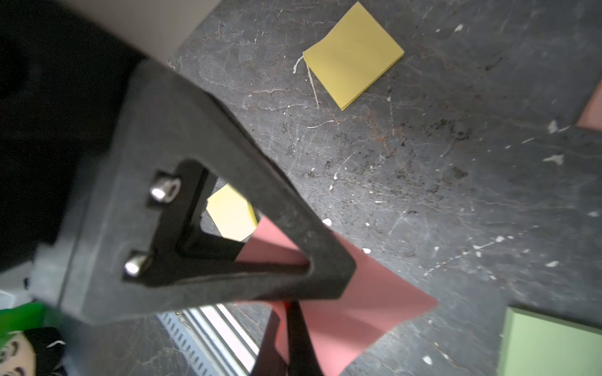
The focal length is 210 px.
The depth of the pink page located at <348, 323> relative to the thin yellow page located at <358, 50>, from the camera's perspective: closer.
With respect to the fingertips, the pink page located at <348, 323> shows up on the right side of the frame.
Horizontally in the image, the thin green page located at <538, 353> is, relative to the thin yellow page located at <358, 50>, to the right.
Compared with the thin green page located at <538, 353>, the pink page located at <348, 323> is, in distance from the camera, closer.
